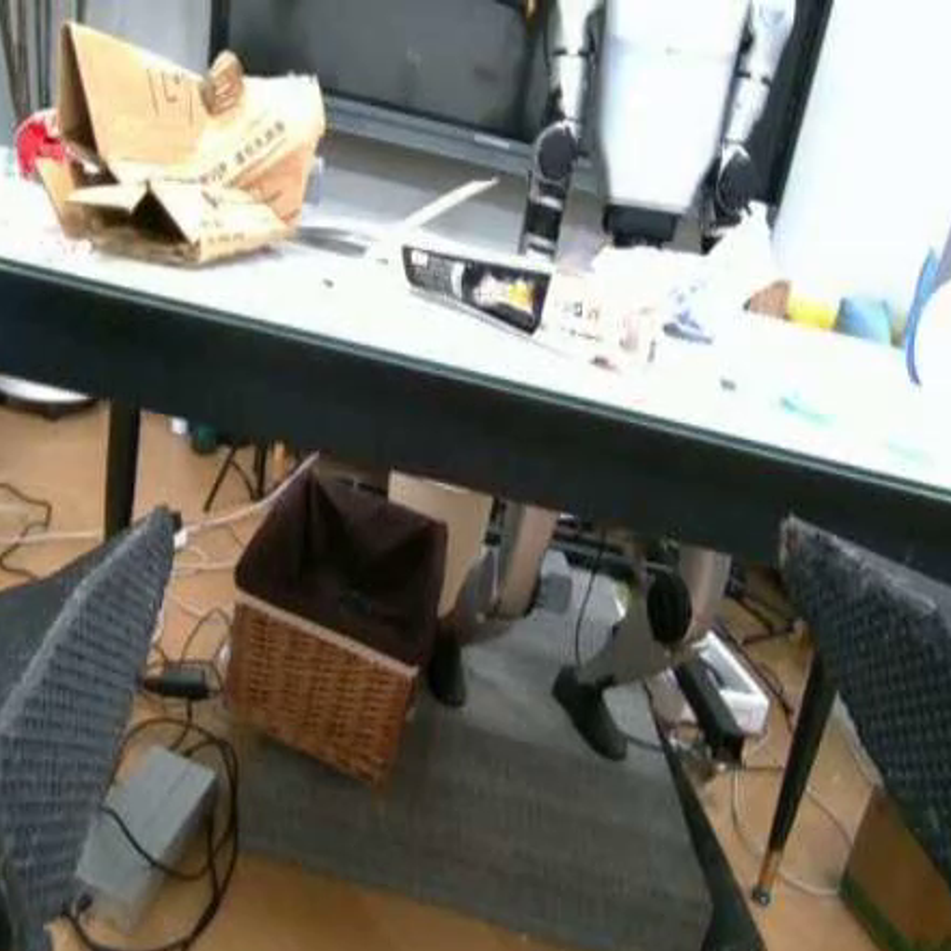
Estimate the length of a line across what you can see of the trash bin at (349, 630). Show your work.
True size ≈ 30.4 cm
Endpoints: (238, 593), (428, 656)
Size in pixels = √((428 − 238)² + (656 − 593)²) = 200 px
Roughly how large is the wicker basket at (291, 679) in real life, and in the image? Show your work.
True size ≈ 28.6 cm
Endpoints: (231, 652), (400, 729)
Size in pixels = √((400 − 231)² + (729 − 652)²) = 186 px
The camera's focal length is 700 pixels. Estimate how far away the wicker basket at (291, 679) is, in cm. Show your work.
Depth = focal length × true size ÷ size in pixels = 700 × 28.6 ÷ 186 = 107.6 cm
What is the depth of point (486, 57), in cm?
232.1
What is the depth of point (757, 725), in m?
1.67
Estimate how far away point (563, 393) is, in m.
0.31
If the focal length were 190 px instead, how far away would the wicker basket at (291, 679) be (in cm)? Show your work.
Depth = focal length × true size ÷ size in pixels = 190 × 28.6 ÷ 186 = 29.2 cm
